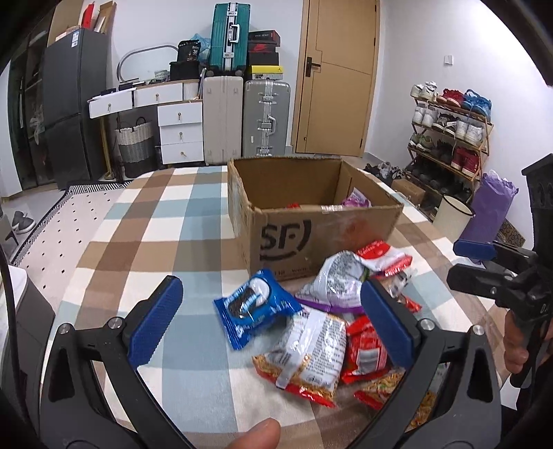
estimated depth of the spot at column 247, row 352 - 0.222 m
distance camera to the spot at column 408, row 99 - 1.913 m
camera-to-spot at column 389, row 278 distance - 0.239 m
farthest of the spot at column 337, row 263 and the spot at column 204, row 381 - the spot at column 337, row 263
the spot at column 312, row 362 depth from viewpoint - 0.173 m
